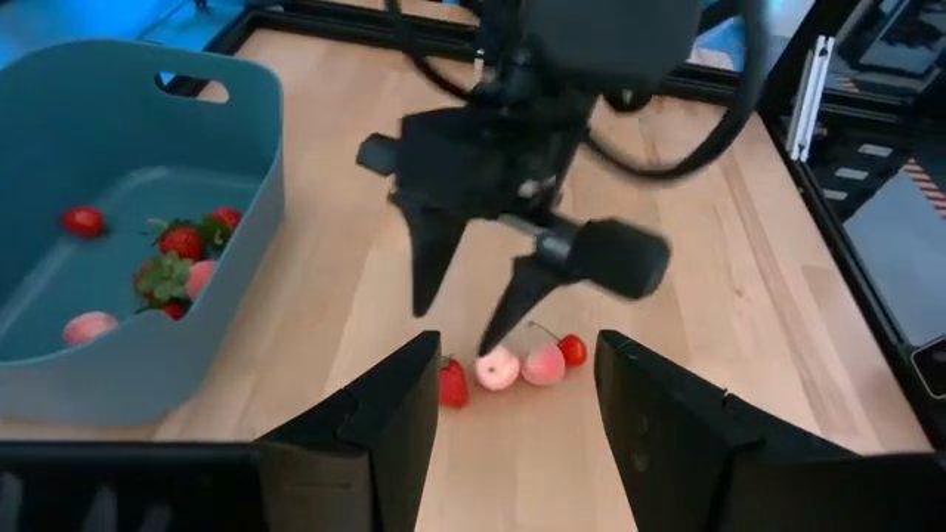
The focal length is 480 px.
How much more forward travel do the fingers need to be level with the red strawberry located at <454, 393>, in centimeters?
18.5
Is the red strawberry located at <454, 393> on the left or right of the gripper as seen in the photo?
left
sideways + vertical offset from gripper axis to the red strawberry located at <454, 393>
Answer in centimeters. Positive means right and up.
-2.6, -13.7
